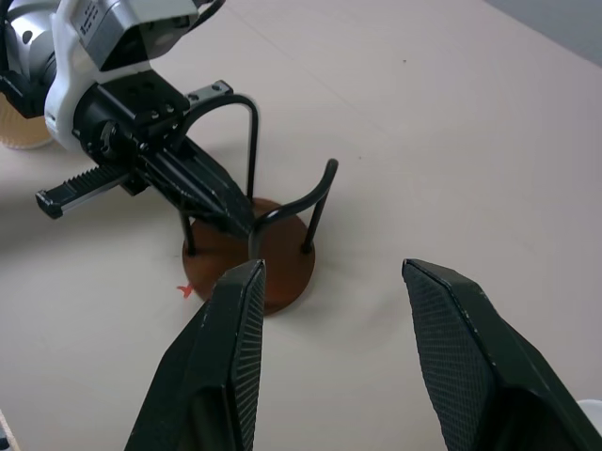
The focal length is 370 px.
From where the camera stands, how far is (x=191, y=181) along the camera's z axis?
188 mm

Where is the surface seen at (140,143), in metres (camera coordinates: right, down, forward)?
(-0.079, -0.042, 0.187)

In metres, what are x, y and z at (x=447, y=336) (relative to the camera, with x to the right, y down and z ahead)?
(0.031, 0.023, 0.075)

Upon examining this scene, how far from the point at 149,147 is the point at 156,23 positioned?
58 millimetres

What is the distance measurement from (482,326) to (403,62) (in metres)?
0.470

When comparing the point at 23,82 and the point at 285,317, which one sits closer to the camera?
the point at 23,82

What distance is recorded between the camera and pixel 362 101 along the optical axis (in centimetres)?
41.3

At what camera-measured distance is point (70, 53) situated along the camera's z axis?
0.173 metres

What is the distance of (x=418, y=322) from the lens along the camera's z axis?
0.094 metres

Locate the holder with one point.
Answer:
[287, 268]

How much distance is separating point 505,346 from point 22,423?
27.6 centimetres

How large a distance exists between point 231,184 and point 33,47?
126mm

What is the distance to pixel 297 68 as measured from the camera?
43.2cm

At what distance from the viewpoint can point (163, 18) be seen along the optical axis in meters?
0.161

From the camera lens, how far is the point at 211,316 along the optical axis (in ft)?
0.234

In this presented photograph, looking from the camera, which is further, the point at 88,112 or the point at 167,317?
the point at 167,317

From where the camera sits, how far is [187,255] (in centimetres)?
27.6

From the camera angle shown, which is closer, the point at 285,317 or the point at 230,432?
the point at 230,432
